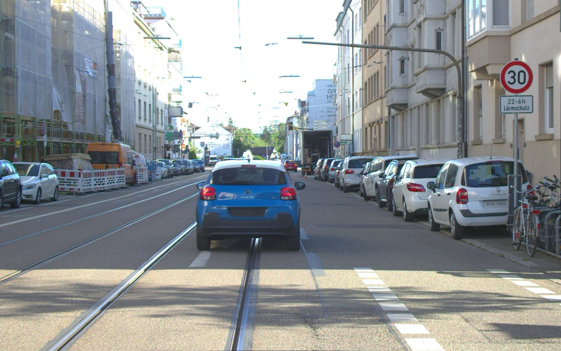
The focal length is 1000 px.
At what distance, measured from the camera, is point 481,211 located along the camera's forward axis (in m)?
19.0

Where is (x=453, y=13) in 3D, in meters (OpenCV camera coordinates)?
(7.37, -6.64, 42.16)

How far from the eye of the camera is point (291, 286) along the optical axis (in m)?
11.7

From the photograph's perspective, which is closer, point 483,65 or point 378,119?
point 483,65

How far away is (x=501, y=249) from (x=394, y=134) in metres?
48.9

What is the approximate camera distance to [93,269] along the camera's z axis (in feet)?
43.6

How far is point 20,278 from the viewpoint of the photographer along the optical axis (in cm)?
1239

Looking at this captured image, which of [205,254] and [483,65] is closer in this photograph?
[205,254]

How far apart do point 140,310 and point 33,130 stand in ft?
141

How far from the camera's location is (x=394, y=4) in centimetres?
6461

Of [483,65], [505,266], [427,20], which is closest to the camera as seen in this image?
[505,266]

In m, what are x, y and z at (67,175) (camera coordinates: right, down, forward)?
(-8.42, 0.13, 39.89)

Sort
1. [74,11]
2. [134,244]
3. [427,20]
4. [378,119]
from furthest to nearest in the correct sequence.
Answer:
1. [378,119]
2. [74,11]
3. [427,20]
4. [134,244]

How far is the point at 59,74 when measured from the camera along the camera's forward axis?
1906 inches

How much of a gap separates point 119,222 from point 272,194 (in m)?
8.49

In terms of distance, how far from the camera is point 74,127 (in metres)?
60.7

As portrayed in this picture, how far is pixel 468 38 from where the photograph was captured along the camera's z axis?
39.2m

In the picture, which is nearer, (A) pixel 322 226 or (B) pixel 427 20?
(A) pixel 322 226

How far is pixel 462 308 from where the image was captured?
9.98m

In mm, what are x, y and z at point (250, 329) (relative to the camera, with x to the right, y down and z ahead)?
(-253, 1404, 8977)

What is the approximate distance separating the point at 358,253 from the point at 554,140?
1319cm

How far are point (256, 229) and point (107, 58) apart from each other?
4834cm

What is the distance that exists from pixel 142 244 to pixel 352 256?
390cm
